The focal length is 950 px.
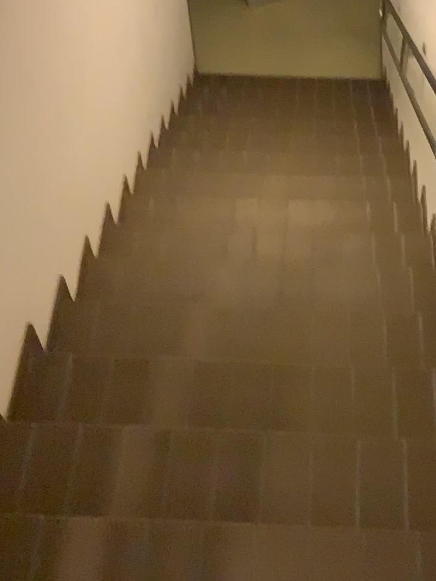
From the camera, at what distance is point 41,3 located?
100 inches

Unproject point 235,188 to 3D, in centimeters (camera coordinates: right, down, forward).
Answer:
(7, -42, 389)

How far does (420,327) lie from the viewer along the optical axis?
281 centimetres

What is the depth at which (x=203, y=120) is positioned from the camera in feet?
15.7

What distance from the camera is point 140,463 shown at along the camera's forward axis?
2.22 metres

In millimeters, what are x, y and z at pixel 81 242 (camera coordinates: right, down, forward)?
(-438, -159, 3145)

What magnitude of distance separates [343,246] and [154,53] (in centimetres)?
146

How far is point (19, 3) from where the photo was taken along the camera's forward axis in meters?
2.36

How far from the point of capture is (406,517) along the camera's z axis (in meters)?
2.02

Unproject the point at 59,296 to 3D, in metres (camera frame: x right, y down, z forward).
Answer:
(-0.46, 0.01, 2.87)

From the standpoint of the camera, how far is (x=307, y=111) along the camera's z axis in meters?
4.90

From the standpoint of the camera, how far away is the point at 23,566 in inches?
75.9

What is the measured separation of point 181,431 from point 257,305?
710 millimetres

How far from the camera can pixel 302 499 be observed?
82.5 inches
